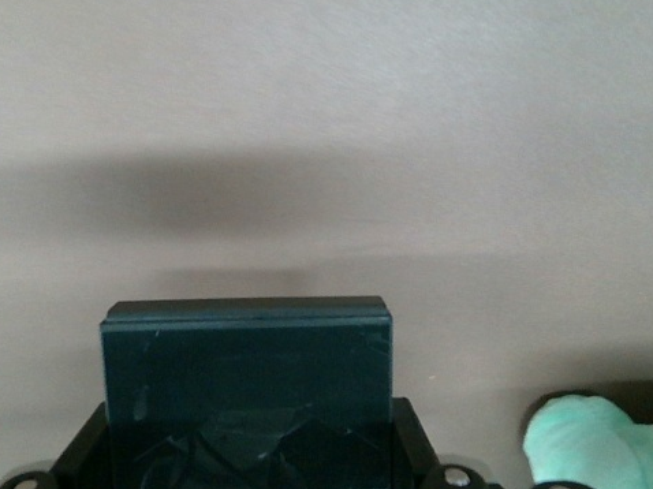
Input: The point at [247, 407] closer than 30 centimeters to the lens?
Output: Yes.
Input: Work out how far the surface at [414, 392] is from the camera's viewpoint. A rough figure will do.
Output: Close to 22 centimeters.
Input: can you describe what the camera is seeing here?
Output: a dark, glossy rectangular piece sits at the bottom of the view with black parts on either side of it. a soft-looking mint green object is partly visible in the lower right corner. behind them is a plain greyish-beige surface with some blurry shadows.
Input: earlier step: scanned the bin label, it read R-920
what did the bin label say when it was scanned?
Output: R-920
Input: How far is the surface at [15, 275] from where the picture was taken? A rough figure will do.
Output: About 20 centimeters.
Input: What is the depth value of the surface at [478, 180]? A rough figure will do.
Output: It's roughly 20 centimeters from the lens.
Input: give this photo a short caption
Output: dark glossy panel and mint green object against a plain surface
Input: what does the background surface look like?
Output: plain, greyish-beige, with soft shadows
